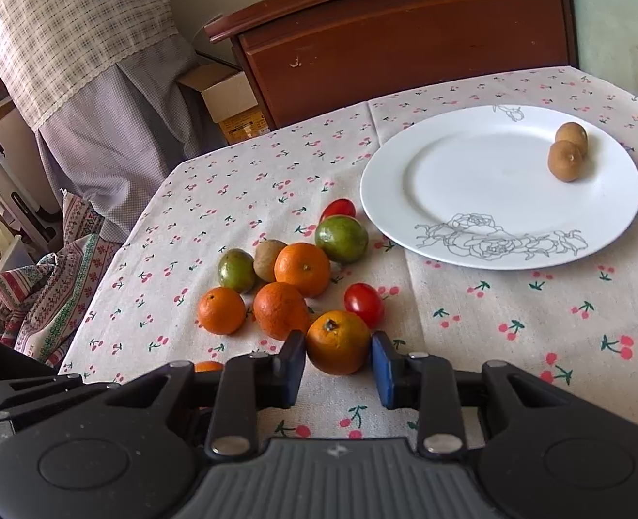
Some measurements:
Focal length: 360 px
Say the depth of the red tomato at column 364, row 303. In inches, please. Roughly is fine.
7
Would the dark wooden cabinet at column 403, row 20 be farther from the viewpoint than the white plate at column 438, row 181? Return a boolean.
True
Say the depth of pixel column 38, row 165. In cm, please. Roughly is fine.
61
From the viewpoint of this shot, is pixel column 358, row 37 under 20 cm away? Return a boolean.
False
